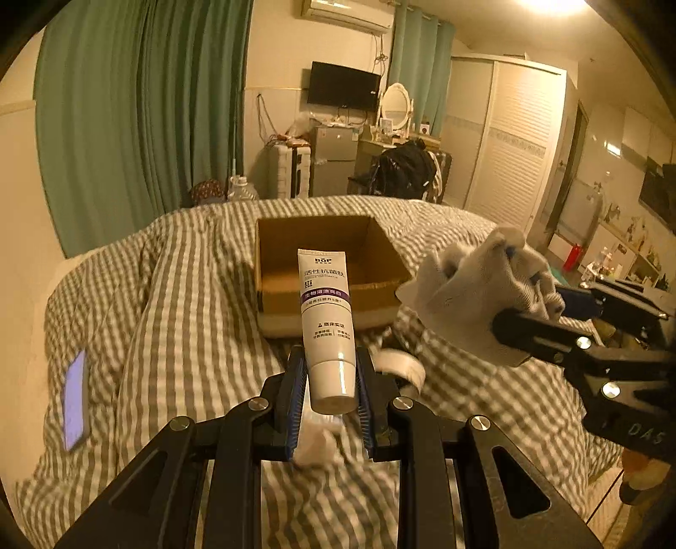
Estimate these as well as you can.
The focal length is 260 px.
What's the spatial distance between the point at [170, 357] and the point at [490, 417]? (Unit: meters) I'd say 0.345 meters.
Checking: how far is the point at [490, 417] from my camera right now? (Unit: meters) Roughly 0.215 meters from the viewpoint.
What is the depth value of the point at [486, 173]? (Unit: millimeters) Somewhere near 2182 millimeters.
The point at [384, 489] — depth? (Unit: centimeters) I'd say 20.8 centimeters.
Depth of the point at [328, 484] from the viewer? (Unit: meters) Close to 0.217 meters.
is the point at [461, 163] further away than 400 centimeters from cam No
